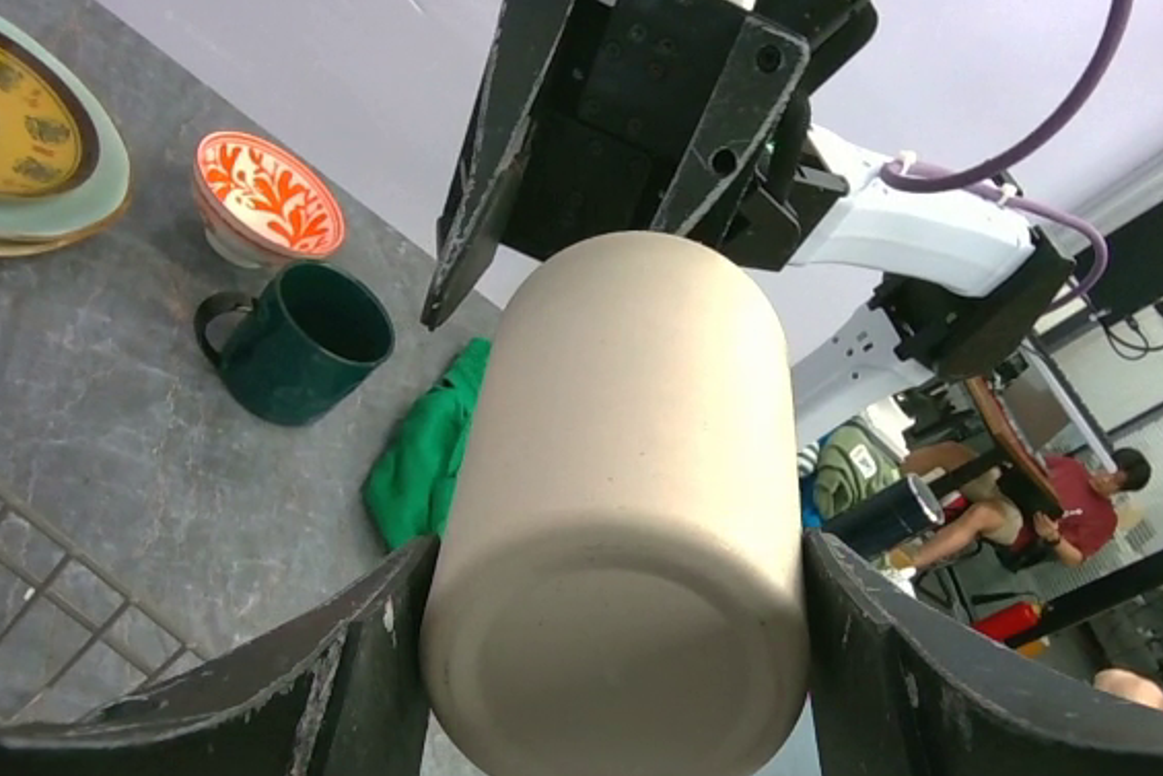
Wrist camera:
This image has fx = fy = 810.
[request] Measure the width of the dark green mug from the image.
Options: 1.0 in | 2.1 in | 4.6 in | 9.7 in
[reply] 4.6 in
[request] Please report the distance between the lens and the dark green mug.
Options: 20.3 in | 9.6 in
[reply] 20.3 in
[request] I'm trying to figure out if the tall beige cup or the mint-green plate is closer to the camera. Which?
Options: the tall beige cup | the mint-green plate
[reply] the tall beige cup
